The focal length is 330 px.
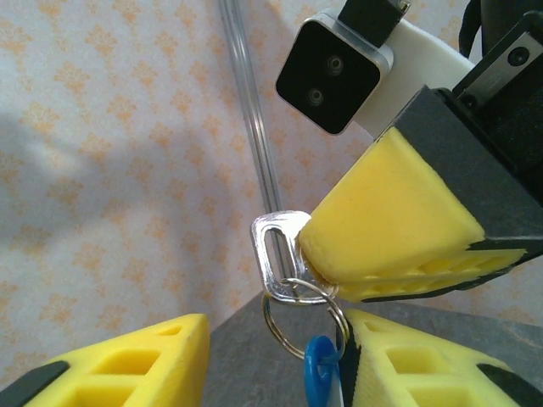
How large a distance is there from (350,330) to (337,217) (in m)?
0.027

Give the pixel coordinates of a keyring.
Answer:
[293, 318]

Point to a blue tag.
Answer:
[321,369]

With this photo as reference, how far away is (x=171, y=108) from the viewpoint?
0.724 metres

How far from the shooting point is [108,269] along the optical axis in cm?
62.1

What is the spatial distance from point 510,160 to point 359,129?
0.668 m

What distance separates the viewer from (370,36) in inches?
5.47

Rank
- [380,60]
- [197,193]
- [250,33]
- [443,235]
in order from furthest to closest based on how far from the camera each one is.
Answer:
[250,33] → [197,193] → [380,60] → [443,235]

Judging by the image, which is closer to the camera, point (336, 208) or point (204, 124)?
point (336, 208)

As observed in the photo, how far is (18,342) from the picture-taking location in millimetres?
515

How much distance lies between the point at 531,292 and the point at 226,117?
0.751 meters

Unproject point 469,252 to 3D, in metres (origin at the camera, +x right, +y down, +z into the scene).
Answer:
(0.047, 0.011, 0.078)

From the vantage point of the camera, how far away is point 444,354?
0.066m

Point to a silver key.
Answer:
(273, 246)

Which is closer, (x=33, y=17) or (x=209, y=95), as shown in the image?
(x=33, y=17)

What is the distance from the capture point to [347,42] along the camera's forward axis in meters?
0.138

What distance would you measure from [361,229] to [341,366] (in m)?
0.037

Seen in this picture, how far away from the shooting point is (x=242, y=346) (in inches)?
28.08

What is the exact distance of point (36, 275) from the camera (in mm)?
536

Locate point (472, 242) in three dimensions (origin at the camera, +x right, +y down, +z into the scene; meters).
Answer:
(0.045, 0.008, 0.073)
